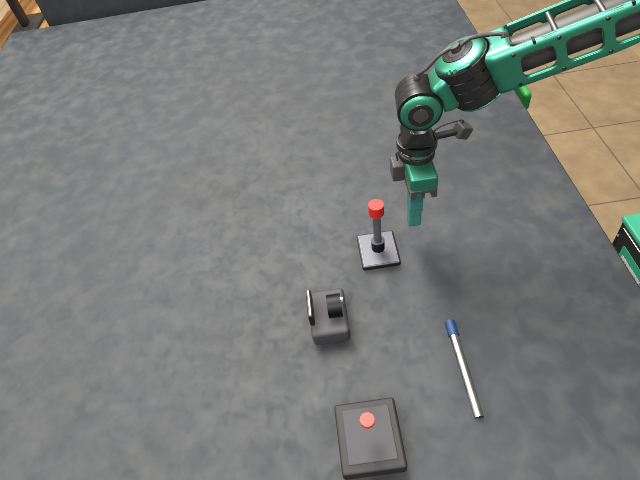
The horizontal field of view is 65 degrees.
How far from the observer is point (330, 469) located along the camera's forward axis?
2.563ft

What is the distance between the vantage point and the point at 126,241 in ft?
3.808

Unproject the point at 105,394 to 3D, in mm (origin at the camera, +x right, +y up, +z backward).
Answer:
(-393, -283, -912)

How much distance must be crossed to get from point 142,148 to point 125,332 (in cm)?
60.0

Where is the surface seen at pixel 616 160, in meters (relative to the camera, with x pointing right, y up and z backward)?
(1.388, 0.372, -2.329)

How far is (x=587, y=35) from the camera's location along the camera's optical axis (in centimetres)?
67.3

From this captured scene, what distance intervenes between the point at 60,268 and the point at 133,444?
0.485 metres

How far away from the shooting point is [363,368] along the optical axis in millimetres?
884

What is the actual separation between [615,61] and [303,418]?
2938mm

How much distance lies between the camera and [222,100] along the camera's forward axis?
1497 millimetres

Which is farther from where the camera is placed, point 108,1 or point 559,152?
point 559,152

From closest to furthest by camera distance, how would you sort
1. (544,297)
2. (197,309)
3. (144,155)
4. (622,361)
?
1. (622,361)
2. (544,297)
3. (197,309)
4. (144,155)

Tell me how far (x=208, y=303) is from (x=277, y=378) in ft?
0.754

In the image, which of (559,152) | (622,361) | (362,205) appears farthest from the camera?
(559,152)

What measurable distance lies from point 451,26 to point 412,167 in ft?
3.238

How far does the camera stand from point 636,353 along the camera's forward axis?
0.842 metres

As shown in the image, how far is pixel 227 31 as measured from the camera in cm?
178.3

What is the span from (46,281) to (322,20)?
1.241m

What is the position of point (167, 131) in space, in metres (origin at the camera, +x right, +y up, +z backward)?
(-0.438, 0.311, -1.428)

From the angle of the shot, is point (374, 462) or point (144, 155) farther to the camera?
point (144, 155)

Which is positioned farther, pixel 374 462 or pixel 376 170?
pixel 376 170

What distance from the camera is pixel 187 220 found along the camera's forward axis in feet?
3.876

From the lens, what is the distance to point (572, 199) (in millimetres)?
1079
